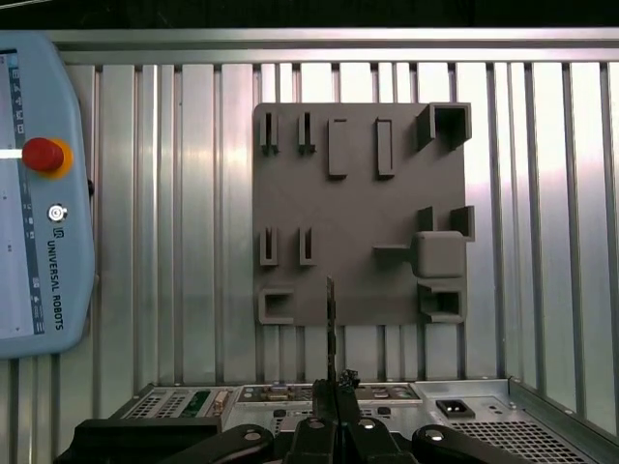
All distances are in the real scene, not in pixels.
- spatial distance point (443, 80) to point (63, 248): 15.6 inches
- point (443, 80) depth estimate: 15.3 inches
- point (151, 398) to point (214, 228) dist: 6.4 inches
